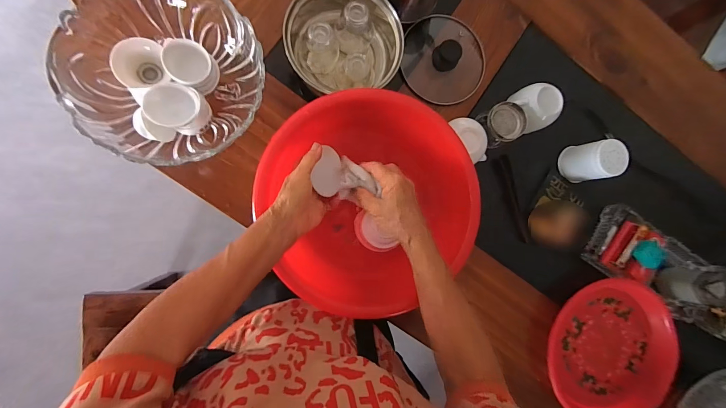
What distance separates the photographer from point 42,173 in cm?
110.6

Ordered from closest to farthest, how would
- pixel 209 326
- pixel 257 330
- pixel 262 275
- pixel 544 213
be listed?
pixel 209 326, pixel 262 275, pixel 257 330, pixel 544 213

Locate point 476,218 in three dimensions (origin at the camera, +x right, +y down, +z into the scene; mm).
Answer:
(161, 20, 450)

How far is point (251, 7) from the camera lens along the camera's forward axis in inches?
19.66

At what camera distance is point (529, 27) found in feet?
1.882

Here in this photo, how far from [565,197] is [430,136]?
306 millimetres

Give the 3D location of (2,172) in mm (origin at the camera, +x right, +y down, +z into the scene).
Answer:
(-1231, -107, 1087)

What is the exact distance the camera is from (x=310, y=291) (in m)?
0.430

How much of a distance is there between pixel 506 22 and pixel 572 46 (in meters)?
0.142

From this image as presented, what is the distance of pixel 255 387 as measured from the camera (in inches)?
10.85

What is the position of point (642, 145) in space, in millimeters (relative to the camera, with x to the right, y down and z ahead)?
(557, -117, 633)

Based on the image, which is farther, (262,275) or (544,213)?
(544,213)

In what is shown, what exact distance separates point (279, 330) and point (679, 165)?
79.7 cm

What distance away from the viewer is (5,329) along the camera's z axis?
1118 mm

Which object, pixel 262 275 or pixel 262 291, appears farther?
pixel 262 291

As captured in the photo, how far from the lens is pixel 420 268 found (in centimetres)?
37.1

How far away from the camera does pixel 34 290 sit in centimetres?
112.1

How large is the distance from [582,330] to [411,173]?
420 millimetres

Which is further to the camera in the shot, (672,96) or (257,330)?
(672,96)

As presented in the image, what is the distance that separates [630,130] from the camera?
0.604m

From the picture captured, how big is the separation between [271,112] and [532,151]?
1.488ft

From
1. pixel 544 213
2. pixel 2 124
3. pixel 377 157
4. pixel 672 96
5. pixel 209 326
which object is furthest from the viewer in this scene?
pixel 2 124

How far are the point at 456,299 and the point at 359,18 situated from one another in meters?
0.391
